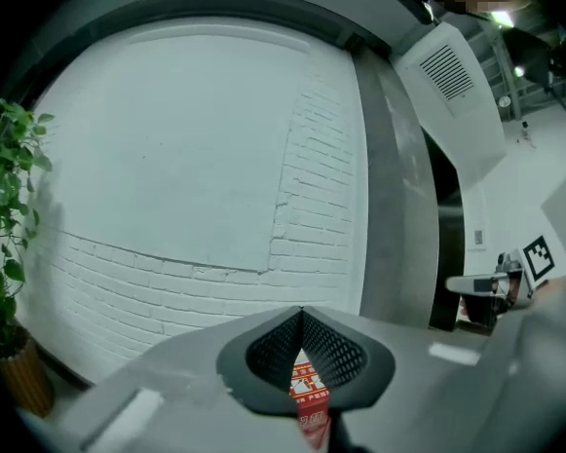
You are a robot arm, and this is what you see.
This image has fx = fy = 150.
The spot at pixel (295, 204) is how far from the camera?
23.0 inches
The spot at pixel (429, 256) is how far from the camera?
17.2 inches
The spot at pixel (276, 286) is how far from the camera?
21.1 inches
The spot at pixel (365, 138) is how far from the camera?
27.7 inches
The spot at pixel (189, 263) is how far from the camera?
18.5 inches
